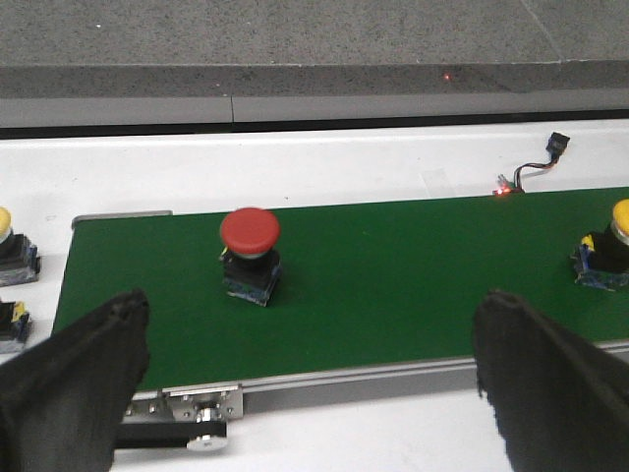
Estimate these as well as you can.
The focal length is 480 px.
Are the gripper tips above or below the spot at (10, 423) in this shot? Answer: The gripper tips appear above the spot at (10, 423) in the shot.
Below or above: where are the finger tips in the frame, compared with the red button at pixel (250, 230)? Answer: In the frame, the finger tips are below the red button at pixel (250, 230).
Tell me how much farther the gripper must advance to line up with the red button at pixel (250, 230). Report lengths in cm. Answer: 20.6 cm from the fingertips.
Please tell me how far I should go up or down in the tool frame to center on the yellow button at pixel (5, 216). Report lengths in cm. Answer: The gripper's vertical error to the yellow button at pixel (5, 216), expressed in its own frame, is 6.6 cm down.
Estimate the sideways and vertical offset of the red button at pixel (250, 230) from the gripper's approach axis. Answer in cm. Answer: In the gripper's own frame, pointing the fingers straight at the red button at pixel (250, 230) calls for a shift of 4.1 cm to the left and 5.2 cm down.
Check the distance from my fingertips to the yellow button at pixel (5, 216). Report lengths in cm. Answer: About 37.1 cm from the yellow button at pixel (5, 216).
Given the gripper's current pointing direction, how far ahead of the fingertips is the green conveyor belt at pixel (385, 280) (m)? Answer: Estimated 0.245 m.
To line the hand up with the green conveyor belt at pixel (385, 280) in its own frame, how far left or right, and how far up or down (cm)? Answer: The alignment correction needed for the green conveyor belt at pixel (385, 280) in the gripper frame is 6.0 cm to the right and 11.2 cm down.
